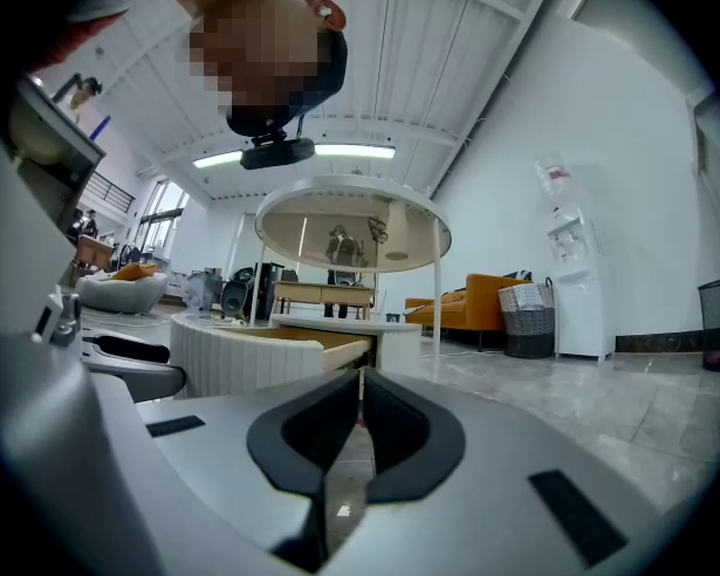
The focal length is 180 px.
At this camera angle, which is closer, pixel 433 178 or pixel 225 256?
pixel 433 178

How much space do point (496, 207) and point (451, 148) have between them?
142.0cm

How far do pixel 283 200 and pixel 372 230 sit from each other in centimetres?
24.2

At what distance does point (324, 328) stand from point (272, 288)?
3.120m

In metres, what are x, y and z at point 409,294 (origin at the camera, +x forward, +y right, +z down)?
(3.594, 1.010, 0.135)

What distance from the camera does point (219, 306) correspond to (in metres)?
3.116

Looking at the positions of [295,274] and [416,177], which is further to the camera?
[416,177]

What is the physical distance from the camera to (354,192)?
297 mm

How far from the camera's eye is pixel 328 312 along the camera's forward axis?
2.609 m

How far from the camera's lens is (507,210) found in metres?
1.407

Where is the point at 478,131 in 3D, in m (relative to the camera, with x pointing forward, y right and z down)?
(1.659, 1.604, -2.131)

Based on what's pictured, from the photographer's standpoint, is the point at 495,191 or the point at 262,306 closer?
the point at 495,191

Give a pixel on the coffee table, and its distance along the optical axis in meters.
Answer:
(397, 336), 0.371 meters

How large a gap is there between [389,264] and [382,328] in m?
0.427

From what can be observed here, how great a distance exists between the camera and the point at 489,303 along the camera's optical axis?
108.8 centimetres

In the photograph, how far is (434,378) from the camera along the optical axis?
1.016 feet

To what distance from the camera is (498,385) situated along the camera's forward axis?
45.8 centimetres

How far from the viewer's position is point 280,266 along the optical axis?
3.150m
